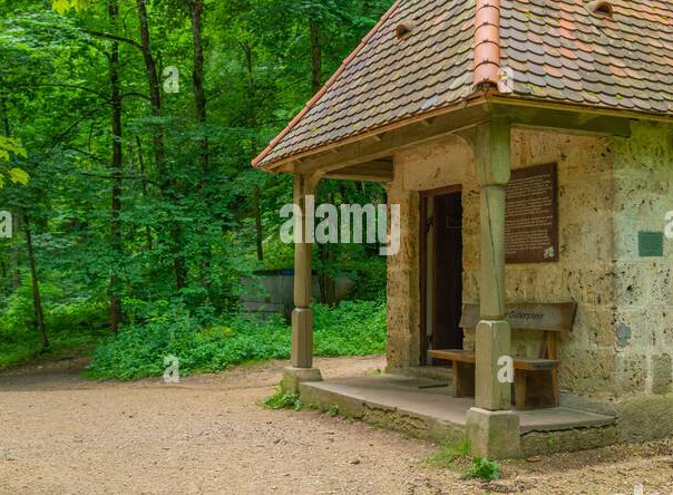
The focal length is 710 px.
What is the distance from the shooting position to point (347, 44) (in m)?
17.9

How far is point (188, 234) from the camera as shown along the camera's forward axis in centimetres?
1526

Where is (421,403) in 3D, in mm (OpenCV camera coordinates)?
(937, 1718, 7718)

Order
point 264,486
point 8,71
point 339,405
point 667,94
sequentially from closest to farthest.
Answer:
point 264,486, point 667,94, point 339,405, point 8,71

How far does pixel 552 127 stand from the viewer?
678 centimetres

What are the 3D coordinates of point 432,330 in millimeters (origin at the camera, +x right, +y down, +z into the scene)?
(1345, 1171, 9843)

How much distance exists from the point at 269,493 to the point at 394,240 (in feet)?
16.2

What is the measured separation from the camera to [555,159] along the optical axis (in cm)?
771

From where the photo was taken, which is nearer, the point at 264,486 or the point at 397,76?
the point at 264,486

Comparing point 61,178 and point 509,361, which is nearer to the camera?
point 509,361

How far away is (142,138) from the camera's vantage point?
749 inches

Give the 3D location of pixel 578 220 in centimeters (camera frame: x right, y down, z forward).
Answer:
(253, -28, 741)

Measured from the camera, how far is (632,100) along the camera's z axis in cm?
681

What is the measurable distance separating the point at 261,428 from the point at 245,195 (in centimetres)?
964

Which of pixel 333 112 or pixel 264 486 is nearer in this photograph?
pixel 264 486

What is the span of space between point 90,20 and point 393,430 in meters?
14.0

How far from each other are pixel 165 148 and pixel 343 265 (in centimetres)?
536

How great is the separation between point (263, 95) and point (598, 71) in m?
13.6

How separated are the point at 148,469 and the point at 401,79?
4832 mm

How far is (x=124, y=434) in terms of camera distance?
8036 millimetres

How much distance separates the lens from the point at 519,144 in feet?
26.9

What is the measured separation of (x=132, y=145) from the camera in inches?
807

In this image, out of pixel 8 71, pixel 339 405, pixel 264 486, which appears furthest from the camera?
pixel 8 71
